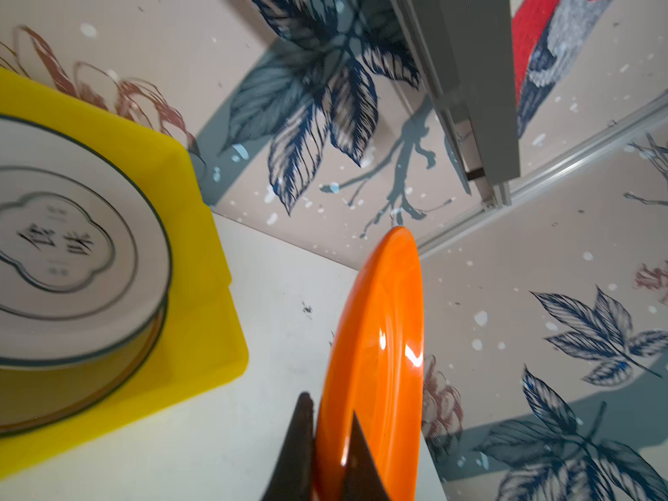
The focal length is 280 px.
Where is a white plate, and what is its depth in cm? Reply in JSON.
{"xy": [46, 251], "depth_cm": 20.3}
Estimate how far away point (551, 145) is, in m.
0.630
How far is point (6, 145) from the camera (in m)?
0.203
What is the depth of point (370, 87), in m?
0.395
